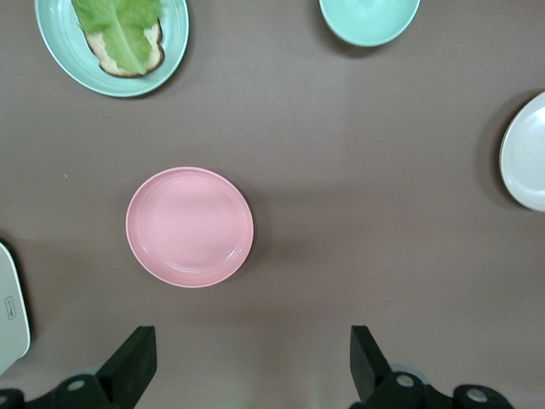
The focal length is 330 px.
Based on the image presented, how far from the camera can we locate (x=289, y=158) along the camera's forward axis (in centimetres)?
52.2

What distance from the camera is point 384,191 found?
540 millimetres

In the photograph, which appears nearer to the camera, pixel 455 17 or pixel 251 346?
pixel 455 17

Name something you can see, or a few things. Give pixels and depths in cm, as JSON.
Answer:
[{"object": "green bowl", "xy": [370, 19], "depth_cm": 46.1}, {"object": "beige plate", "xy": [525, 154], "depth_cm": 52.7}, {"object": "pink plate", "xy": [190, 227], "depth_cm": 54.0}]

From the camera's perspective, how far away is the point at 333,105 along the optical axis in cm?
50.4

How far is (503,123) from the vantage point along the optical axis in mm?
521

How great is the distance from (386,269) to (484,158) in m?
0.242

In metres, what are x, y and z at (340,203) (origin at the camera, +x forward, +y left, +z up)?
(0.542, -0.107, 0.008)

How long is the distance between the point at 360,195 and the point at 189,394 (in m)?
0.490

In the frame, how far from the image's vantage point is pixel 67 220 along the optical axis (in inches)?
20.93

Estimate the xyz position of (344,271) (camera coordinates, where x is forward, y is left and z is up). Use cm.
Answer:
(57.3, -12.0, -11.0)

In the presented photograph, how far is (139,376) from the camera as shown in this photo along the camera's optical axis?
132 mm

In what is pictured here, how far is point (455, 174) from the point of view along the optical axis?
1.765 ft

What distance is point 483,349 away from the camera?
2.051 feet

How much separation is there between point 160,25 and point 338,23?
24.9cm

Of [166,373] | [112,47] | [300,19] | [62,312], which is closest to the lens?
[112,47]

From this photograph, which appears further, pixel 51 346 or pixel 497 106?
pixel 51 346

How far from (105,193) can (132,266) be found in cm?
12.9
